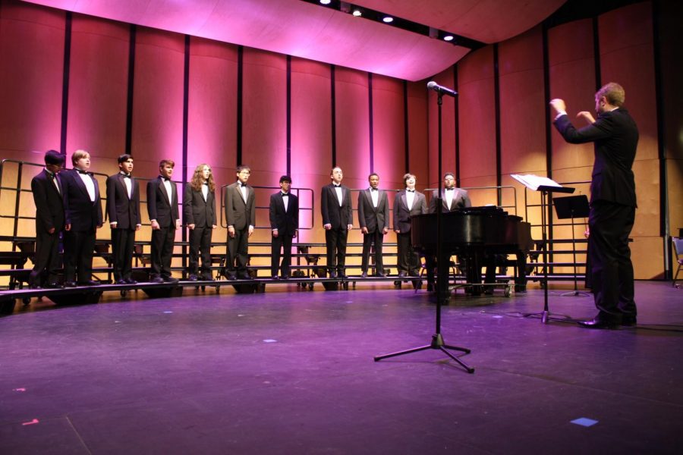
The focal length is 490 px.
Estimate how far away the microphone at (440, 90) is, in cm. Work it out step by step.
Opposite edges: (427, 83), (457, 97)
Actual size parallel to the image plane ≈ 15.7 cm
Size in the image = √((457 - 427)² + (97 - 83)²) = 33 px
Distance = focal length × actual size / size in the image = 490 × 15.7 / 33 = 233.1 cm
